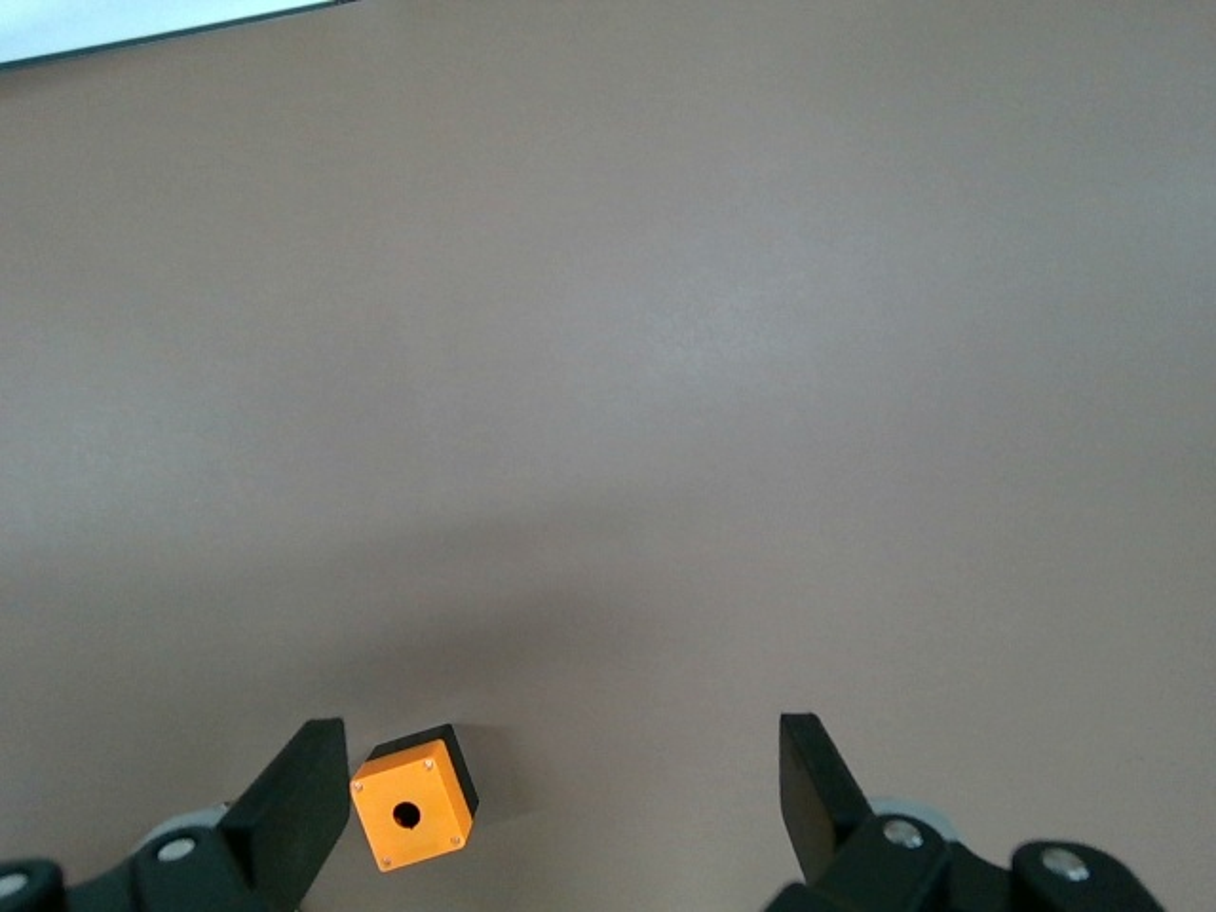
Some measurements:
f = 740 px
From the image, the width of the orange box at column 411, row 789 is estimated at 8.8 cm.
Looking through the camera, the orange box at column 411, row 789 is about 56.6 cm away.
